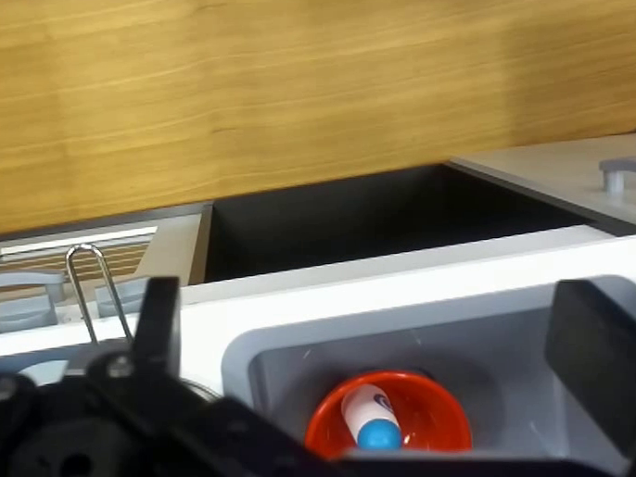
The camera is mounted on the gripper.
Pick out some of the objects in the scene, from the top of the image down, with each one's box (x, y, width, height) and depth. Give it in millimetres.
- red bowl: [305, 370, 167, 89], 450 mm
- white and blue bottle: [341, 384, 61, 66], 443 mm

